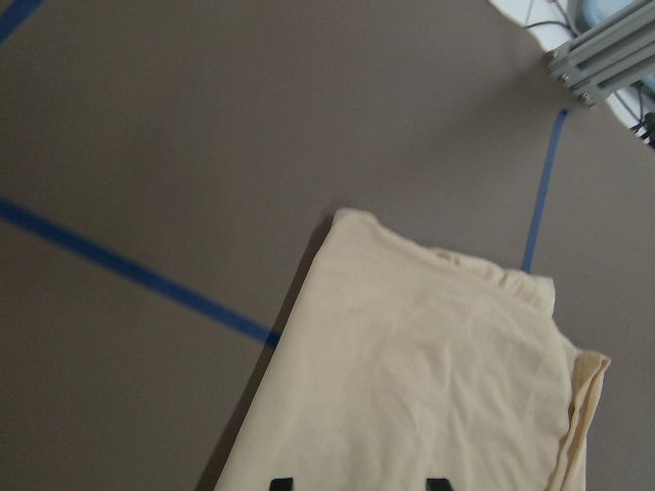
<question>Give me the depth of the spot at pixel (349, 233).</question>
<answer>12.6 inches</answer>
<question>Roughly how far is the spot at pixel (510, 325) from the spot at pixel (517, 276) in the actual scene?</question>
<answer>1.7 inches</answer>
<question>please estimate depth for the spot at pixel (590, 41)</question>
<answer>17.5 inches</answer>
